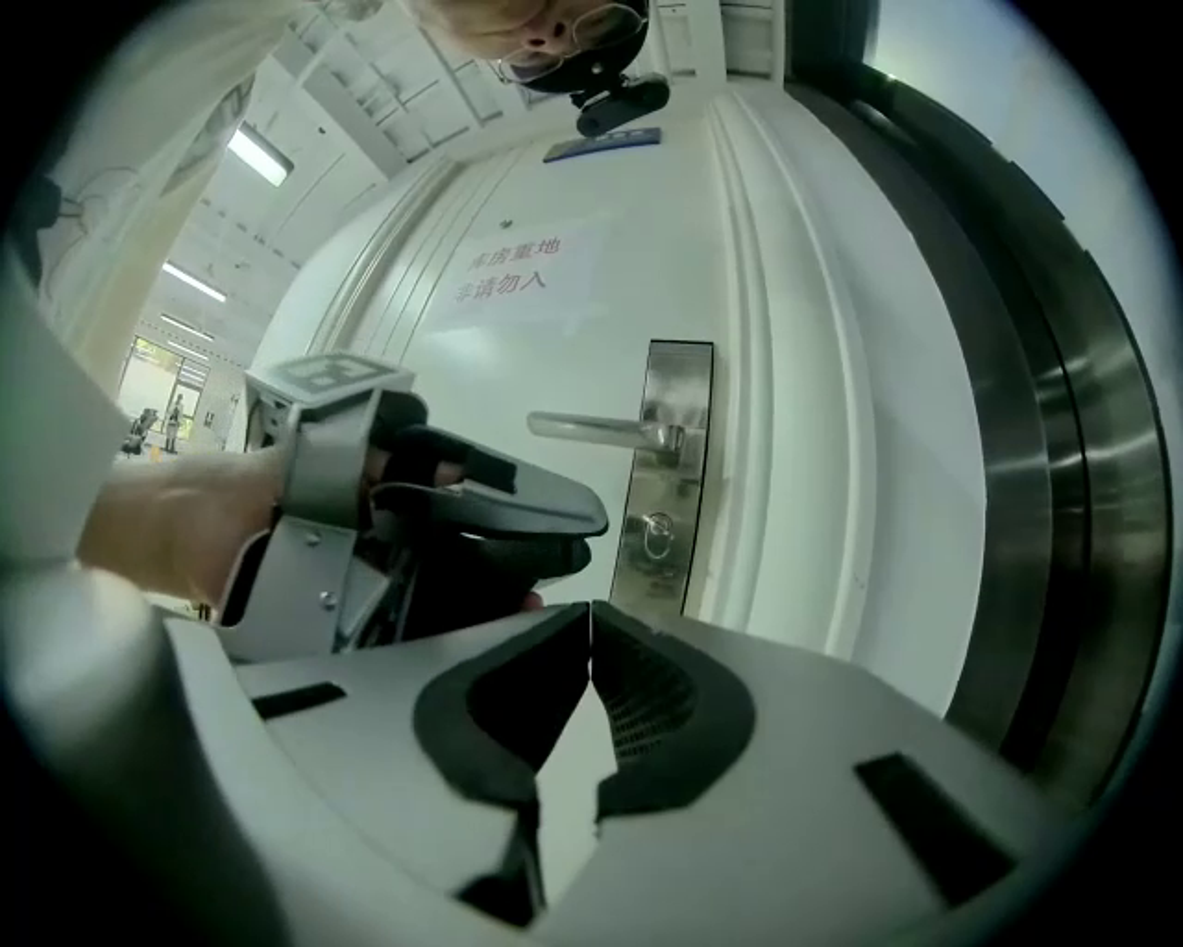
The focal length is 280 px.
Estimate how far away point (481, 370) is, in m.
0.362
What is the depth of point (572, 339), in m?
0.328
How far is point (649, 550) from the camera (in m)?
0.244
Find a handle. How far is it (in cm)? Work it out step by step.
Pixel: (638, 435)
Edges: (528, 426), (683, 439)
Size in pixels = sqrt((683 - 528)^2 + (439 - 426)^2) = 156 px
Physical size: about 12.8 cm
Distance from the camera = focal length * physical size / size in pixels = 280 * 12.8 / 156 = 23.0 cm
